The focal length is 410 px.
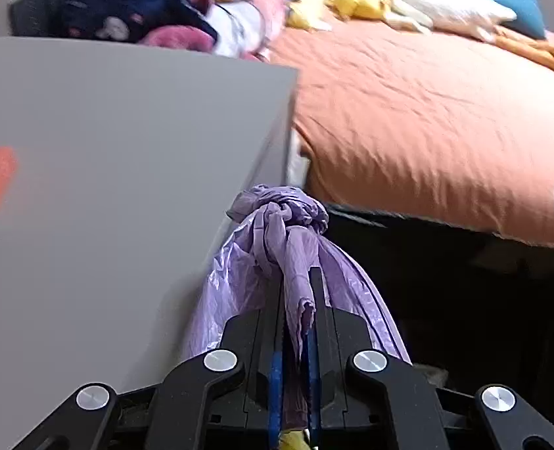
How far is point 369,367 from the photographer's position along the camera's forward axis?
0.253 ft

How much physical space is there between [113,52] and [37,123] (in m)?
0.15

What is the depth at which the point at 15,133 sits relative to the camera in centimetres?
31.6

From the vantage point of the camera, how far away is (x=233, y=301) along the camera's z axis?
0.455ft

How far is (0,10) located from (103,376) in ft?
2.00

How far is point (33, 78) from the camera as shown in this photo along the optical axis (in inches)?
15.12

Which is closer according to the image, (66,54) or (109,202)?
(109,202)

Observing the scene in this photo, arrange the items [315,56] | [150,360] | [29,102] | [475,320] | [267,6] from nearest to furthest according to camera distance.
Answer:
[150,360] → [29,102] → [475,320] → [267,6] → [315,56]

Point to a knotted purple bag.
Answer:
(290, 234)

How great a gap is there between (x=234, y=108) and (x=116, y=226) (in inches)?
6.42

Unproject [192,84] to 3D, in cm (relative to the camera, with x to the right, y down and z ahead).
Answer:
(-8.5, -13.9, 38.2)

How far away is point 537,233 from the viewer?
803 millimetres

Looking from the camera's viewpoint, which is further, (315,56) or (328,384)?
(315,56)

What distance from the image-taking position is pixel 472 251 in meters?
0.41

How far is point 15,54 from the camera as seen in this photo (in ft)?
1.41

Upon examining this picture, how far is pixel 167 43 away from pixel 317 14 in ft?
3.08

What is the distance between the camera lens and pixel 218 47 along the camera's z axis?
0.69 m

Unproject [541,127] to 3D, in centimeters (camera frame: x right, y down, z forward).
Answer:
(74.9, -26.5, 94.7)
